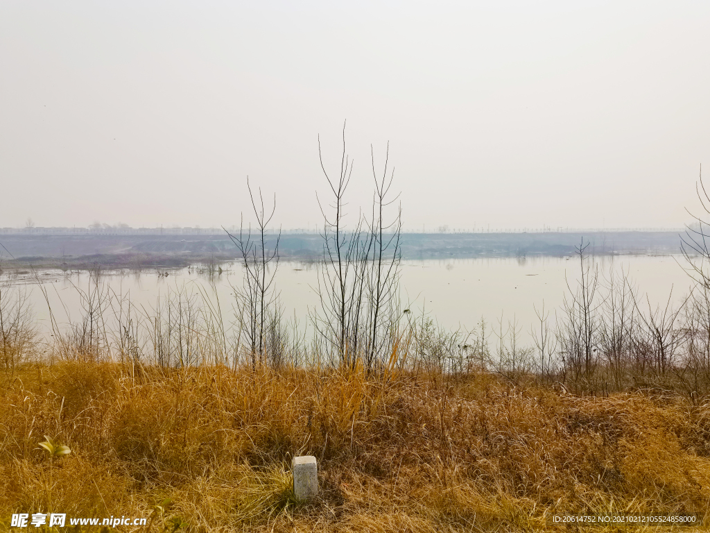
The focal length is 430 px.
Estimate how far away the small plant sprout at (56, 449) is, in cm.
177.2
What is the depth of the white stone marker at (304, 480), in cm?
258.6
